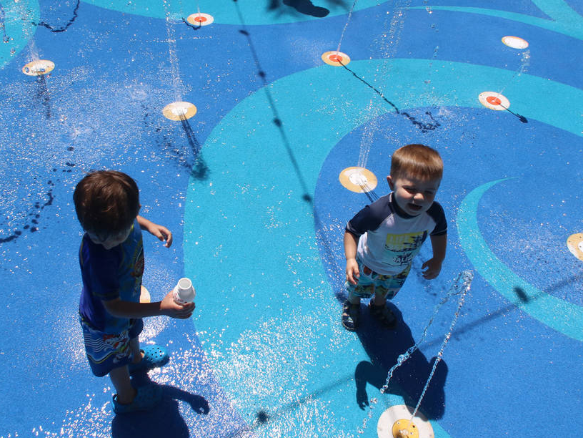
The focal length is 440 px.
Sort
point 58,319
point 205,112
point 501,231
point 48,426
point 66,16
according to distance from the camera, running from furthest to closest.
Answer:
point 66,16
point 205,112
point 501,231
point 58,319
point 48,426

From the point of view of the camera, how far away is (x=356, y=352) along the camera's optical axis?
2.45 metres

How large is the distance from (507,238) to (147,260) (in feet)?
8.17

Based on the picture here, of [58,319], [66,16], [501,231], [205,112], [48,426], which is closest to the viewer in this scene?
[48,426]

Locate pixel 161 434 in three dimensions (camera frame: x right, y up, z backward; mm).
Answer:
(-622, -1031, -2104)

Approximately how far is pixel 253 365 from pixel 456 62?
409 centimetres

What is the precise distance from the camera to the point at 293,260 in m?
2.89

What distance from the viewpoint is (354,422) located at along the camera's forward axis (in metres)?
2.18

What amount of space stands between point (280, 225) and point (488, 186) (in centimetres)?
172

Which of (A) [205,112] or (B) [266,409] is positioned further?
(A) [205,112]

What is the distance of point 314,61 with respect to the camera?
4.70 meters

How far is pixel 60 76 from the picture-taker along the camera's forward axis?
4.20 metres

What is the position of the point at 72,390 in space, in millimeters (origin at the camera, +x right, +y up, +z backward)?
(-1107, -865, -2218)

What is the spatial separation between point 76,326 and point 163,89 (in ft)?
8.21

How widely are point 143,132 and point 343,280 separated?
213 cm

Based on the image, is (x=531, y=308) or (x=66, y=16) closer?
(x=531, y=308)

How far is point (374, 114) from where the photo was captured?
409 centimetres

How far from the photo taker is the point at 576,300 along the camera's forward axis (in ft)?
9.14

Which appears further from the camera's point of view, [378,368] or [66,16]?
[66,16]

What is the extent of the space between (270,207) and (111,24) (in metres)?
3.32

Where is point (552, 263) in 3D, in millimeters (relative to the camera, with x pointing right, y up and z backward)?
(1787, -301, -2989)

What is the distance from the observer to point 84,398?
2196 millimetres

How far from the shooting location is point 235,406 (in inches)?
87.1
